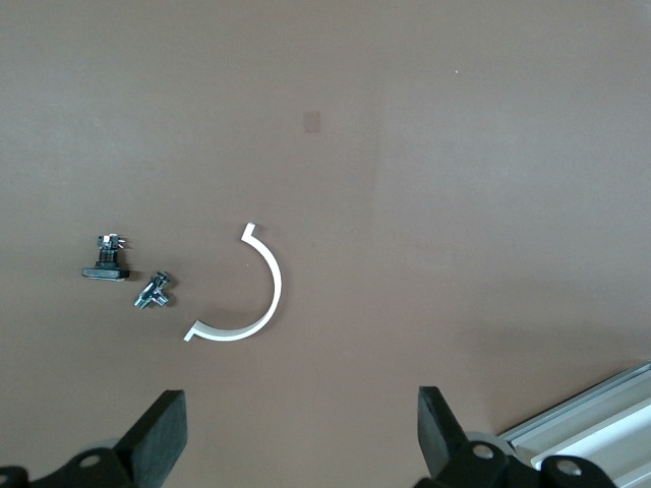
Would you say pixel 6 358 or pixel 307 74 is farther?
pixel 6 358

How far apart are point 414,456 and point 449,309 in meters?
0.248

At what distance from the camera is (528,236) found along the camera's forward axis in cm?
58.6

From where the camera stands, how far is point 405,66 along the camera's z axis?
0.548 m

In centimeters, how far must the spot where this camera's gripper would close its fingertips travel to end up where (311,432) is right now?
50.8

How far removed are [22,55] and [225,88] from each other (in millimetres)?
274

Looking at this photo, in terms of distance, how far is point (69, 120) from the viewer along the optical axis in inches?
21.42

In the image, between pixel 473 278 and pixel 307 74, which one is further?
pixel 473 278

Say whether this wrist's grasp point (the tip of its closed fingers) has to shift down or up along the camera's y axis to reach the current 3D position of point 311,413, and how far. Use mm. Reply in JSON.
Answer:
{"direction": "down", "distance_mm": 195}

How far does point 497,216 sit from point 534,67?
21.4 centimetres

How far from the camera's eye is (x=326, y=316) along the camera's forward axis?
0.594 m

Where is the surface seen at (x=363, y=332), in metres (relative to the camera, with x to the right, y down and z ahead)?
(0.053, 0.128, 0.599)

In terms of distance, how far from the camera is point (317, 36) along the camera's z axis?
53.9cm

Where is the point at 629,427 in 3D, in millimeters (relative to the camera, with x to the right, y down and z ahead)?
(414, 247, 539)

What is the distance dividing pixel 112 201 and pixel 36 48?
22.4 centimetres

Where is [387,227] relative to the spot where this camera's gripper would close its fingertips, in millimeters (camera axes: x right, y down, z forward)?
(96, -93, 414)

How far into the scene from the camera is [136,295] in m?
0.580

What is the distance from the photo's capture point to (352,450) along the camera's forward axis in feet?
2.049

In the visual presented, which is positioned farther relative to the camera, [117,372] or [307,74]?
[117,372]

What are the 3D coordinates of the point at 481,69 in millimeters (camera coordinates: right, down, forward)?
(216, -252, 552)

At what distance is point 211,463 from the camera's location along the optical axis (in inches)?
24.41

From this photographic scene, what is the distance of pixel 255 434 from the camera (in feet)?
2.020

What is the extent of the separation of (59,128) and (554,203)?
71.9cm

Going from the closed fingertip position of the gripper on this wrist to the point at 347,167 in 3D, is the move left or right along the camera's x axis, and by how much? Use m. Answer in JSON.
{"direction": "right", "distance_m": 0.037}

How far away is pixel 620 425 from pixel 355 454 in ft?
1.245
